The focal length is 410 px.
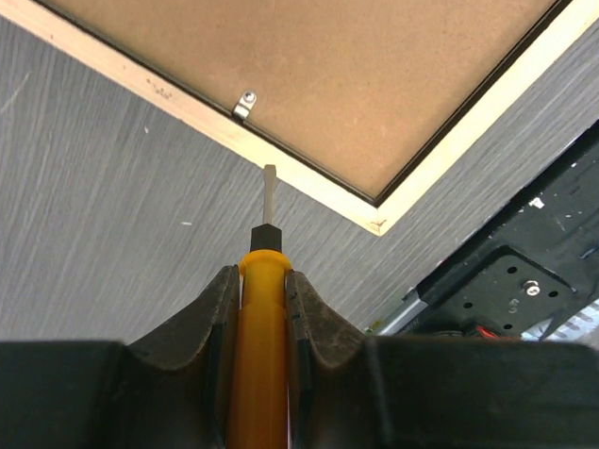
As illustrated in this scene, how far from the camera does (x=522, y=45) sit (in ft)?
0.671

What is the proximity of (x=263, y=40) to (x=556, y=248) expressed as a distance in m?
0.234

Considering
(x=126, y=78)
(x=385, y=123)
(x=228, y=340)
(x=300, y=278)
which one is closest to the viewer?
(x=228, y=340)

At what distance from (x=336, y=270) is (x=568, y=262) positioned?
0.516 ft

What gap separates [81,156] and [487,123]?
23.9 cm

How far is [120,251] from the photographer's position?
0.293 m

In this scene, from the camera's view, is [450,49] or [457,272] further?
[457,272]

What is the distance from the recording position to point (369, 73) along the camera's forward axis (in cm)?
21.3

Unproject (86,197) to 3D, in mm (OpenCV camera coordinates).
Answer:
(-146, -18, 267)

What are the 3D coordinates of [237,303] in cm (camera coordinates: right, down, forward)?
(-1.7, 2.2, 11.1)

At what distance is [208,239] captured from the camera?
28.6cm

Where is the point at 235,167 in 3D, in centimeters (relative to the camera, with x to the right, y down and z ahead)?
(-4.1, -3.6, 25.5)

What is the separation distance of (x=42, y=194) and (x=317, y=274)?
7.95 inches

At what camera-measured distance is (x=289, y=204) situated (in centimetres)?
27.1

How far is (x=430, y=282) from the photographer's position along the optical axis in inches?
12.17

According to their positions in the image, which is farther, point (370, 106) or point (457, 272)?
point (457, 272)

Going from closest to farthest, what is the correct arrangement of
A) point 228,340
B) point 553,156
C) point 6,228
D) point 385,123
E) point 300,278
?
point 228,340, point 300,278, point 385,123, point 553,156, point 6,228

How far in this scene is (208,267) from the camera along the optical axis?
302mm

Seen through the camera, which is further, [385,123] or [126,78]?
[385,123]

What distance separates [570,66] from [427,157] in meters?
0.084

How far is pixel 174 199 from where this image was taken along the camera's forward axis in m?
0.268

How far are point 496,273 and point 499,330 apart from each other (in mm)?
59

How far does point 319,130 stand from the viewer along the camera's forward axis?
231mm
